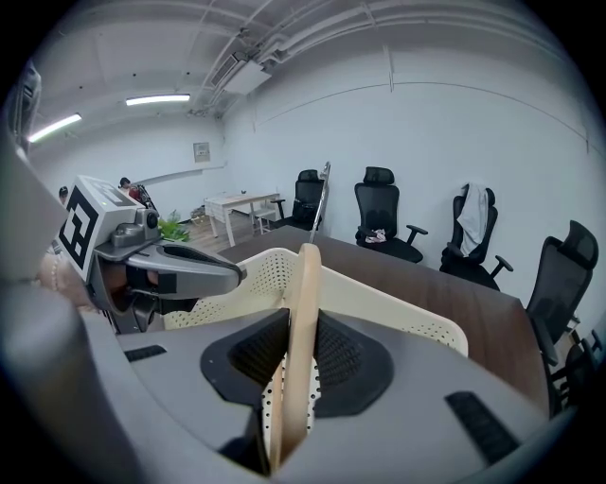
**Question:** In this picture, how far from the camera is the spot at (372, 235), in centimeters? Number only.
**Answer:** 103.1

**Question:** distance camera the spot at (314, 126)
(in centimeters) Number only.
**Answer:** 170.2

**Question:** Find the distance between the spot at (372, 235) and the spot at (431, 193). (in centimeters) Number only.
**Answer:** 88.3

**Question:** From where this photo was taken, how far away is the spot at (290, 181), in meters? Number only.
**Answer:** 2.340

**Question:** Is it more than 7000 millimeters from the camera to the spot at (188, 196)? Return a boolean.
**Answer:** False

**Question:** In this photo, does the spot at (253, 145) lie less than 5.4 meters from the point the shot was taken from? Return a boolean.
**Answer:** True

